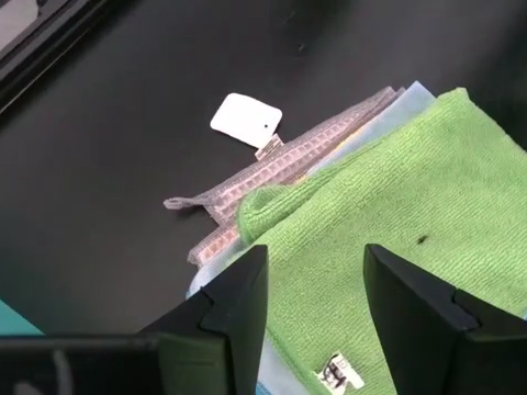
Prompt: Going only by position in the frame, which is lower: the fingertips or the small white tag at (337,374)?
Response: the small white tag at (337,374)

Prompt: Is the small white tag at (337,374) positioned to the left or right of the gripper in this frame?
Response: right

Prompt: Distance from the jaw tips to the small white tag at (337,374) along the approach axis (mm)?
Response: 51 millimeters

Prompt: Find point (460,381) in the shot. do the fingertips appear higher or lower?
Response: higher

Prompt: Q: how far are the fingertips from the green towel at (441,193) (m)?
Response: 0.147 meters

